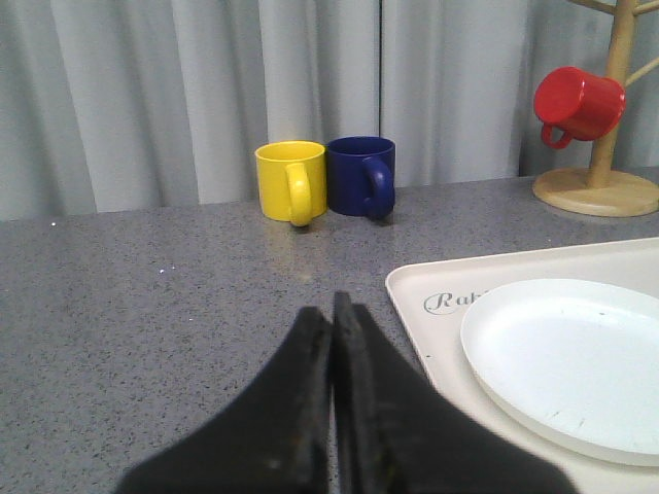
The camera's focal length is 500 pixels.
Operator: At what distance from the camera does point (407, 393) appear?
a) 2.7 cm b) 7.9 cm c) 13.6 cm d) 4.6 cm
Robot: b
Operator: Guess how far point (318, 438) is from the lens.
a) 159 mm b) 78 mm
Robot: b
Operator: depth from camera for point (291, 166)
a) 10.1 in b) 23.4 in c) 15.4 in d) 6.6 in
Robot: b
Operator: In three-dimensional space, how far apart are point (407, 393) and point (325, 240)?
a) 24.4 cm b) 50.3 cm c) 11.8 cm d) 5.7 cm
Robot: b
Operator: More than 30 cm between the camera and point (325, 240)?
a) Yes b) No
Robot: a
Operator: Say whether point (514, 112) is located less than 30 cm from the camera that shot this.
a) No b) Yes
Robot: a
